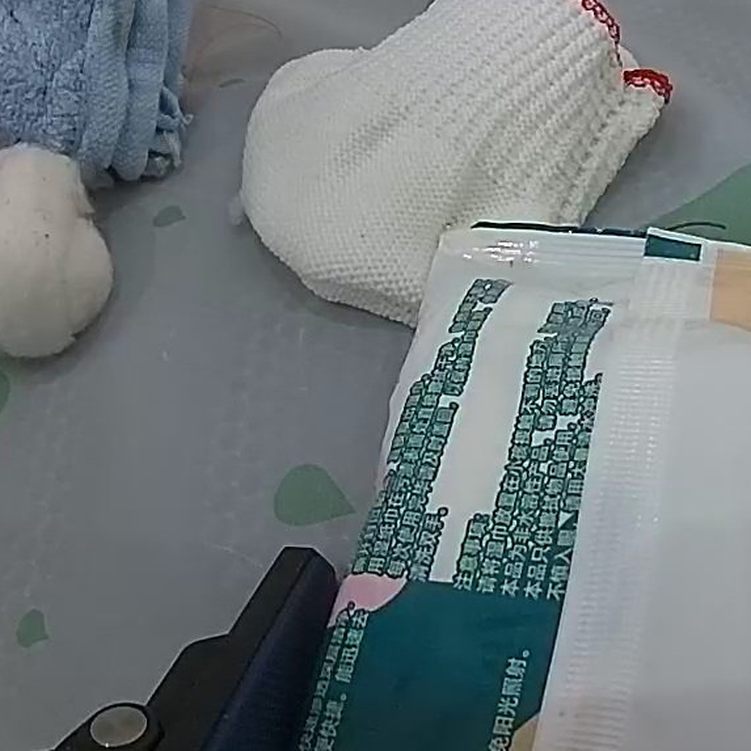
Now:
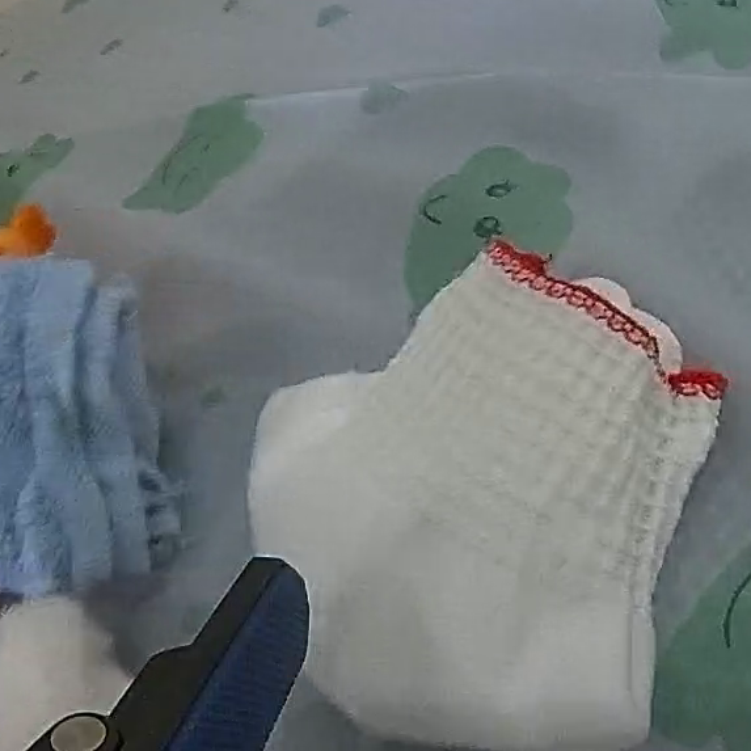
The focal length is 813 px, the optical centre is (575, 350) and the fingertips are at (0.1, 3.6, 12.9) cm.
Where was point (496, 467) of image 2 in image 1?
[469, 81]
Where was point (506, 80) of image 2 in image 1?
out of view
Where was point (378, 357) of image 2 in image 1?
[385, 36]
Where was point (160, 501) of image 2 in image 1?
[170, 125]
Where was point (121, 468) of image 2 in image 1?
[150, 76]
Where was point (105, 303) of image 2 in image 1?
out of view
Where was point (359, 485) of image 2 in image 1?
[350, 81]
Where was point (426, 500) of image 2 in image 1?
[404, 101]
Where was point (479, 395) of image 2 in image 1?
[469, 35]
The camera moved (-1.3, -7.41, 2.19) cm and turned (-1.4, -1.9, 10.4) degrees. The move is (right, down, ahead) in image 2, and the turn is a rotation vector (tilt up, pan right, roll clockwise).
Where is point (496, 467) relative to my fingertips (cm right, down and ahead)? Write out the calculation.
Match in image 1: (469, 81)
Lens distortion: small
Corrected for the turn = (469, 81) rotated by (1.4, 1.9, -10.4) degrees = (447, 82)
Disparity in y = 82 - 467 = -385 px
Pixels from centre = 82 - 350 = -268 px
Depth = (focal length × move down - pixels from centre × move ahead) / disparity = (813 × (-7.41) - (-268) × 2.19) / (-385) = (-6024.33 - (-586.92)) / (-385) = -5437.41 / (-385) = 14.1 cm
Right of the camera = (x - centre x) × depth / focal length = (496 - 575) × 14.1 / 813 = -1.4 cm
Down from the camera = (y - centre y) × depth / focal length = (467 - 350) × 14.1 / 813 = 2.0 cm
From the fingertips = (right, down, depth) - fingertips = (-1.4, 2.0, 14.1) - (0.1, 3.6, 12.9) = (-1.5, -1.6, 1.2) cm
Would closing now pinch that exact spot? no
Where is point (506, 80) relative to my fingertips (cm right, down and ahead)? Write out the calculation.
Match in image 1: out of view, so can't triangulate
Depth ≈ 24.0 cm
Right of the camera ≈ -2.1 cm
Down from the camera ≈ -8.3 cm
From the fingertips = (right, down, depth) - fingertips = (-2.1, -8.3, 24.0) - (0.1, 3.6, 12.9) = (-2.2, -11.9, 11.1) cm
Would closing now pinch that exact spot? no
